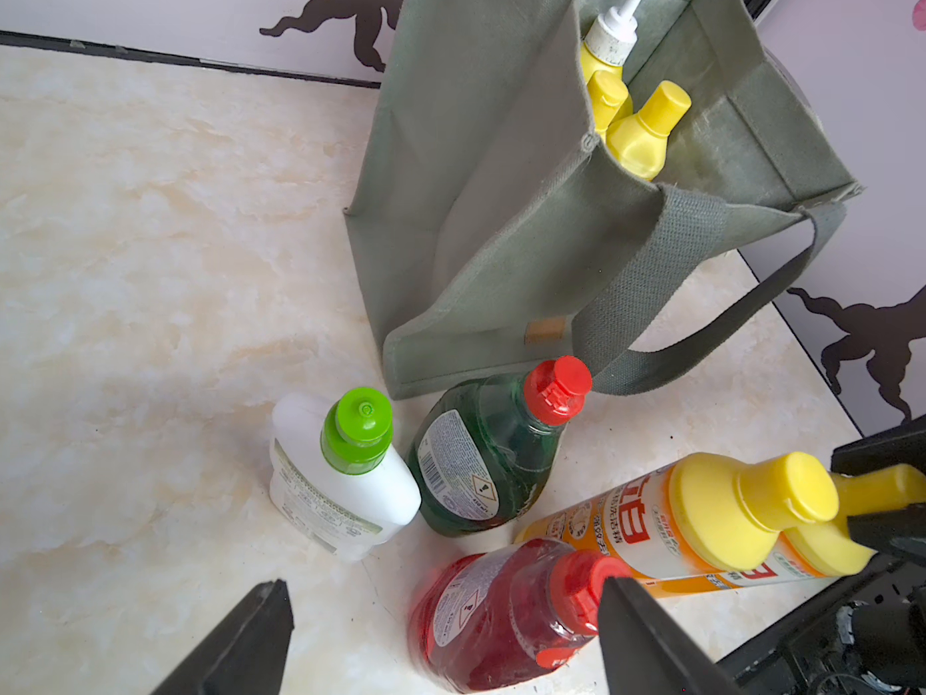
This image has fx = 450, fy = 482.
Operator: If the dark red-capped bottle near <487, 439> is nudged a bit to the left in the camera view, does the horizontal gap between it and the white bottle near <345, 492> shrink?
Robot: yes
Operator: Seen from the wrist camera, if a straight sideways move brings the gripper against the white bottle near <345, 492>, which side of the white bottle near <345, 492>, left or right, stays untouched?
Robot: left
